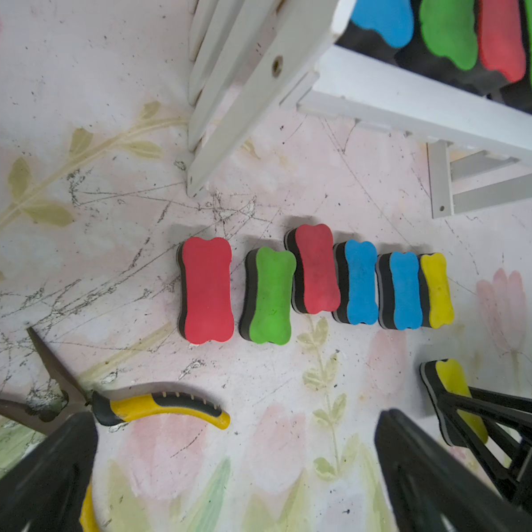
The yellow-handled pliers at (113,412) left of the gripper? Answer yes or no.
Yes.

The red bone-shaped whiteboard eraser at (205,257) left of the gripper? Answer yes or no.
Yes.

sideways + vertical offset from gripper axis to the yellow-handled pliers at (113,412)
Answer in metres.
Move the gripper 0.078 metres to the left and 0.080 metres down.

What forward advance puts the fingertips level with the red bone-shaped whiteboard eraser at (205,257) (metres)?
Approx. 0.133 metres.

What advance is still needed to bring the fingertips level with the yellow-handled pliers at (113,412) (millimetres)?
The yellow-handled pliers at (113,412): 66 millimetres.

